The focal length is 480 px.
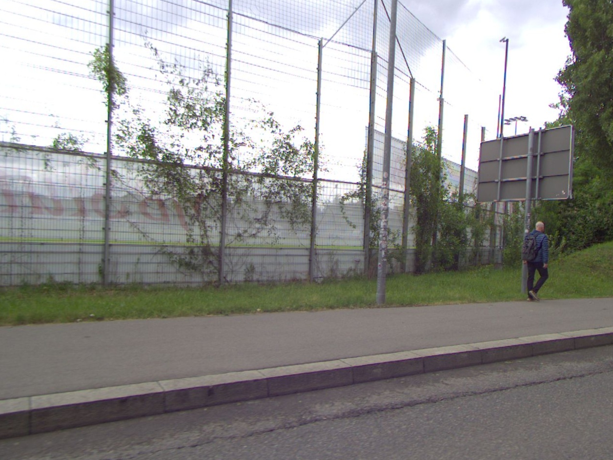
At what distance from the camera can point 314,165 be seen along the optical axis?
12351 millimetres

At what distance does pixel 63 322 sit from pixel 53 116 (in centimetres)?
426

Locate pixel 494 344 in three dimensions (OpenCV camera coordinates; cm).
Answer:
(248, 145, 631)

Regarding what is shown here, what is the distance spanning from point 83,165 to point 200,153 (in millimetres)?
2436

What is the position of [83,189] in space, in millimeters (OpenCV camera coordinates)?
(-4371, -761, 9453)

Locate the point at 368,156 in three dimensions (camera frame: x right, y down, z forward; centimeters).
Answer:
(169, -194, 1324)

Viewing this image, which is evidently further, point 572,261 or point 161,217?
point 572,261

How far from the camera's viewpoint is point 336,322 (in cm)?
724

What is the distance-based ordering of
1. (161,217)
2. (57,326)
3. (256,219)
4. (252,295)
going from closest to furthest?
1. (57,326)
2. (252,295)
3. (161,217)
4. (256,219)

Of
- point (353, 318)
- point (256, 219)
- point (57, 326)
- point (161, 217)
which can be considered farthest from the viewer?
point (256, 219)

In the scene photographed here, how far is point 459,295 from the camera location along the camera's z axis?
1073 cm

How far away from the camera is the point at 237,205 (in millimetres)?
11295

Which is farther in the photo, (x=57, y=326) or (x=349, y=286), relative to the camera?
(x=349, y=286)

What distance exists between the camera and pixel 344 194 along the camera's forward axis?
511 inches

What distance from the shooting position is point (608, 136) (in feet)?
54.4

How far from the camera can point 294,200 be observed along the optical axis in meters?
12.0

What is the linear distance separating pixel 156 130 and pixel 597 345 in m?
8.97

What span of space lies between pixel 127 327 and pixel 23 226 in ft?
13.5

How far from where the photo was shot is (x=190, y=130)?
10728 millimetres

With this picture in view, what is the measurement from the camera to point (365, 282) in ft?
37.7

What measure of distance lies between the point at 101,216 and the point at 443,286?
25.5ft

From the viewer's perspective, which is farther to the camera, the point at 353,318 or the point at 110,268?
the point at 110,268

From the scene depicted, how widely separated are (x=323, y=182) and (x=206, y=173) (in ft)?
10.9
